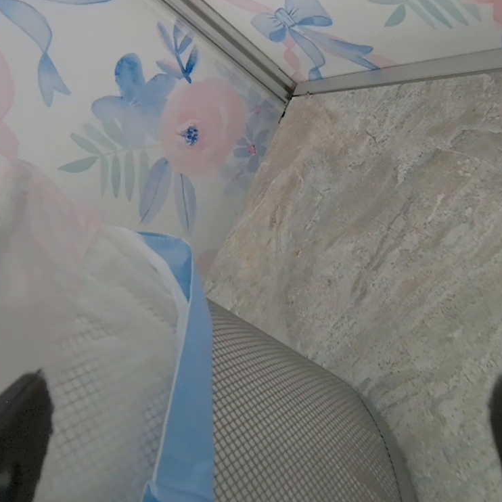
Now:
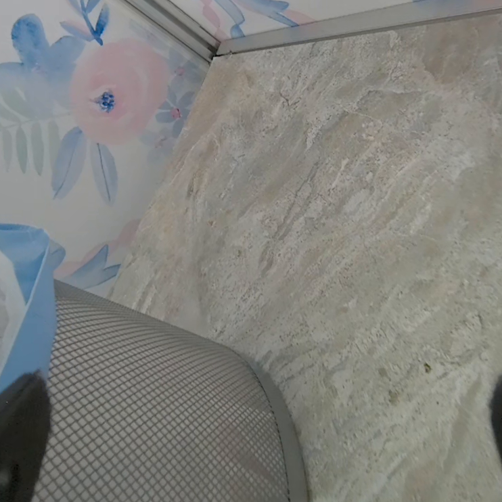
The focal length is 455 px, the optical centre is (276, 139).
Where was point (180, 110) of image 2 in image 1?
[256, 147]
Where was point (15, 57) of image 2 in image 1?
[116, 91]
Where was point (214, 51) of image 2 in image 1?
[290, 91]
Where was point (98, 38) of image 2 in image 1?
[187, 77]
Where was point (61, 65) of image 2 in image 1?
[154, 100]
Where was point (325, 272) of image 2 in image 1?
[425, 302]
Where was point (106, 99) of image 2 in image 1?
[191, 133]
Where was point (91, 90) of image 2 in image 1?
[178, 124]
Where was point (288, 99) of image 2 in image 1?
[375, 137]
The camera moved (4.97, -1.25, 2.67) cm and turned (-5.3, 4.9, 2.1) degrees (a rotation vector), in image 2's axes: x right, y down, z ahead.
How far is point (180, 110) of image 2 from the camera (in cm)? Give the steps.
Same point in image 1: (256, 147)
Lens distortion: small
With the camera's turn undone = (256, 147) rotated by (5.3, -4.9, -2.1) degrees = (216, 106)
Disparity in x = 216 − 180 = 36 px
Pixels from centre = 216 − 276 = -60 px
Depth = (focal length × move right − pixels from centre × move ahead) / disparity = (455 × 4.97 − (-60) × 2.67) / 36 = (2261.35 − (-160.2)) / 36 = 2421.55 / 36 = 67.3 cm
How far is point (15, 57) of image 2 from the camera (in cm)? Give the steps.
Same point in image 1: (116, 91)
Lens distortion: small
With the camera's turn undone = (116, 91) rotated by (5.3, -4.9, -2.1) degrees = (66, 52)
Disparity in x = 66 − 15 = 51 px
Pixels from centre = 66 − 276 = -210 px
Depth = (focal length × move right − pixels from centre × move ahead) / disparity = (455 × 4.97 − (-210) × 2.67) / 51 = (2261.35 − (-560.7)) / 51 = 2822.05 / 51 = 55.3 cm
